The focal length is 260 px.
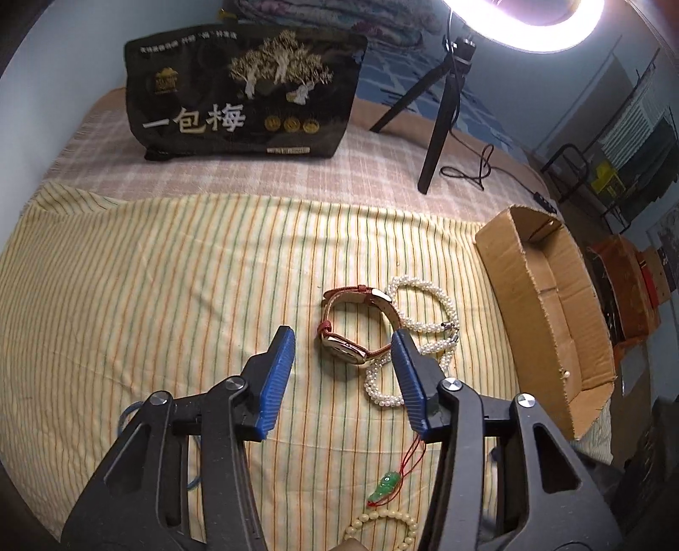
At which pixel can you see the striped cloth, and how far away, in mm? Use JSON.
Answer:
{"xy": [170, 276], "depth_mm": 173}

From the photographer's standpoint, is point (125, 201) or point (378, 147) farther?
point (378, 147)

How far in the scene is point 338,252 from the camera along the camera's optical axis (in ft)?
0.734

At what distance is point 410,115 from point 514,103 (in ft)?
5.280

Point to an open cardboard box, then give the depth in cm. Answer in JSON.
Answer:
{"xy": [552, 305], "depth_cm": 27.1}

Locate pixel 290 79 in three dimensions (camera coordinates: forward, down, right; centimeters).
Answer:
(19.6, -17.7, -4.7)

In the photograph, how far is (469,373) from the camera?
0.201 meters

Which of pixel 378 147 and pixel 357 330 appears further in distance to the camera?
pixel 378 147

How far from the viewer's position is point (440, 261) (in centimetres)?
25.0

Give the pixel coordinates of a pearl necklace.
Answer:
[425,318]

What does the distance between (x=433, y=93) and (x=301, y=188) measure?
0.633 metres

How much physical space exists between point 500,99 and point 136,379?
205.6cm

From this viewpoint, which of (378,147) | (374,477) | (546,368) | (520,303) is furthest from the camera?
(378,147)

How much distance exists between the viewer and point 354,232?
0.237m

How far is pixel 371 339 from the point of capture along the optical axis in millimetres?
196

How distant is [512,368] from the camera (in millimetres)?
214

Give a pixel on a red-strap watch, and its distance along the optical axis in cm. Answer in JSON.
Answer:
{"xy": [354, 326], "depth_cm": 19.8}

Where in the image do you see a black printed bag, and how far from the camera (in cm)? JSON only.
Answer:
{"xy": [242, 89], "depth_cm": 19.3}

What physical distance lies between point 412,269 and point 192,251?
0.193 metres

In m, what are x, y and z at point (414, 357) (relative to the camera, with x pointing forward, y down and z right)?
(0.094, 0.035, 0.029)

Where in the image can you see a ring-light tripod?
(441, 115)

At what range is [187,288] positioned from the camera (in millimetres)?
174

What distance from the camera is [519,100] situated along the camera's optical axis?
120.5 centimetres
